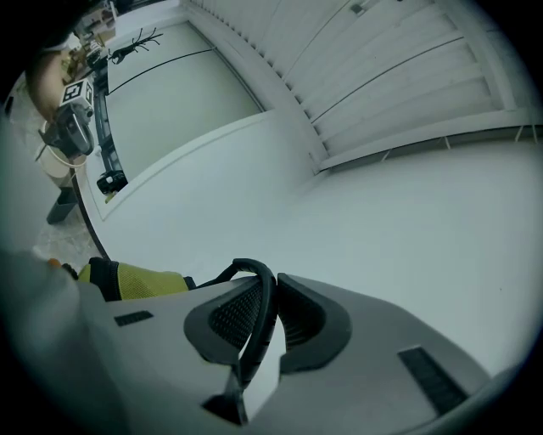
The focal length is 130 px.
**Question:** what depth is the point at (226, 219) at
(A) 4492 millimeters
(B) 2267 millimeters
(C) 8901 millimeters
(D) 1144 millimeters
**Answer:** D

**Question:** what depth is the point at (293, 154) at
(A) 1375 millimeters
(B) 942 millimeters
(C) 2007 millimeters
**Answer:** A

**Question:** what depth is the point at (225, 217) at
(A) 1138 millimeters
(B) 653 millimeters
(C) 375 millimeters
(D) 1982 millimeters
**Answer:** A

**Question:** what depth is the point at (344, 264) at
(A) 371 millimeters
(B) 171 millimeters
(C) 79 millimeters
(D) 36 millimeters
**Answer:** A

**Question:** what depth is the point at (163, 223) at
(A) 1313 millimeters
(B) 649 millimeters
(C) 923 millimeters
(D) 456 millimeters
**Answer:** C

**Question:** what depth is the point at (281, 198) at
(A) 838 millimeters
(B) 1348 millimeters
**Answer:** B

